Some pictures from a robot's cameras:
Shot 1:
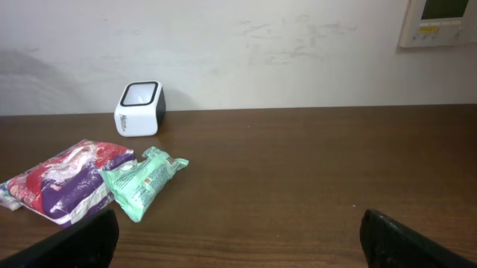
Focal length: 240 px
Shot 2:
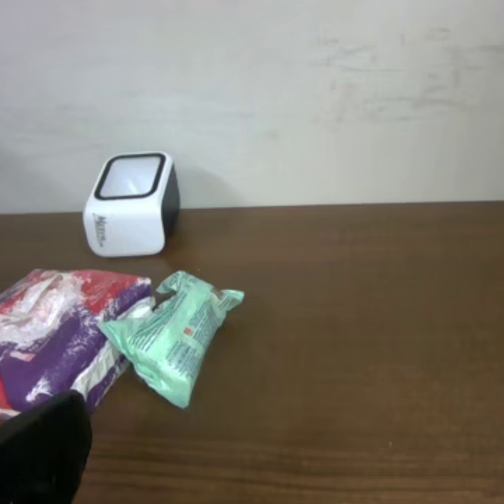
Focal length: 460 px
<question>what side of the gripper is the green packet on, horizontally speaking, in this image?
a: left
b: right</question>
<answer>a</answer>
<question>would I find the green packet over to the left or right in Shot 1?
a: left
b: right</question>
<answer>a</answer>
